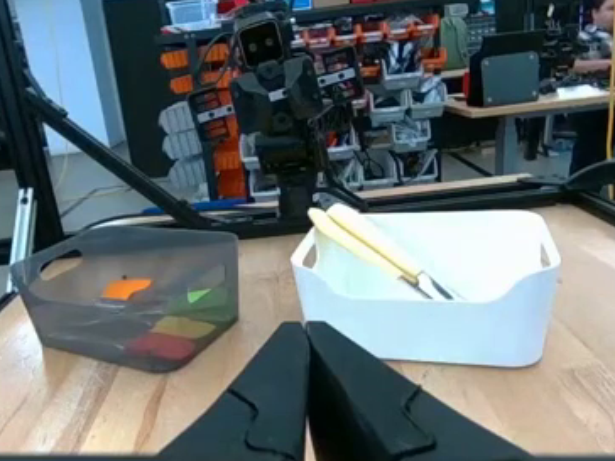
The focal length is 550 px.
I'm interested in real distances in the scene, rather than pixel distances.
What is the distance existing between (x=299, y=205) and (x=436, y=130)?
5.410ft

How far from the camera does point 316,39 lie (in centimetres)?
212.8

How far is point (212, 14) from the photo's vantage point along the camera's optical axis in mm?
2538

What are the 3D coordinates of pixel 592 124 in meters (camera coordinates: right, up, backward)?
(1.255, 0.471, -2.586)

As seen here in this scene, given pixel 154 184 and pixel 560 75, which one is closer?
pixel 154 184

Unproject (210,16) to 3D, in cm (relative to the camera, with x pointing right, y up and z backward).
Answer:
(-45.6, 99.5, -252.9)

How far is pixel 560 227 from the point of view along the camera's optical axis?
69.4cm

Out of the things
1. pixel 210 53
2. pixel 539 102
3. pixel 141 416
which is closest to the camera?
pixel 141 416

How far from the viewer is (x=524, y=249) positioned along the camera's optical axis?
49.2 centimetres

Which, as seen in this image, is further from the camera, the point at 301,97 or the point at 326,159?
the point at 326,159

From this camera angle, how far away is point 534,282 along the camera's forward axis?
1.270 feet

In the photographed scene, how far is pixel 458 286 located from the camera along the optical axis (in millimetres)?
522

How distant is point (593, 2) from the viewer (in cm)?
377.7

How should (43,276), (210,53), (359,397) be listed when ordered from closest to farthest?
(359,397) → (43,276) → (210,53)

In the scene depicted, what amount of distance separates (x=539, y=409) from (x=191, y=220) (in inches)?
19.79

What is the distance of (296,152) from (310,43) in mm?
1539

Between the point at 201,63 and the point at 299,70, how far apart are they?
1.99 m

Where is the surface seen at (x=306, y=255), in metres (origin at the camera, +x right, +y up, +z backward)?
(-0.002, -0.022, -0.480)

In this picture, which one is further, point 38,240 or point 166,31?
point 166,31

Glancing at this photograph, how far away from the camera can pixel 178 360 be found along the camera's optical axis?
0.45 m

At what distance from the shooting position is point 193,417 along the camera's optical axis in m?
0.39

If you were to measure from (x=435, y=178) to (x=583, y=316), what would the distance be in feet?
6.26

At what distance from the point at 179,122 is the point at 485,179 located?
6.825 ft
